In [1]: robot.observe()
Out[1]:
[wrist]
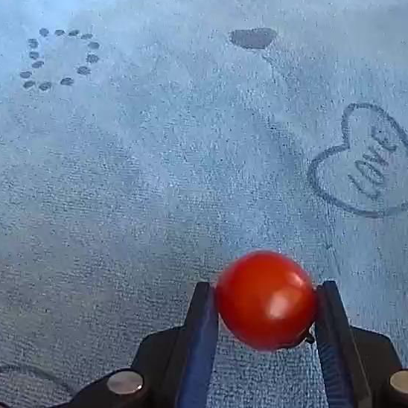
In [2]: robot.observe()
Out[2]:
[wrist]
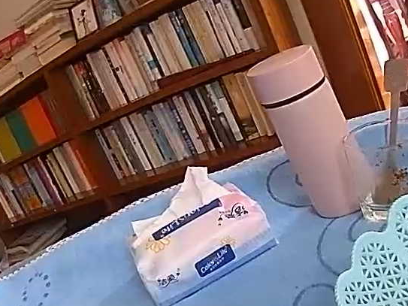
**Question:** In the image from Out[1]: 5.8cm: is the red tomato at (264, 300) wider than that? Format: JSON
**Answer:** {"value": false}

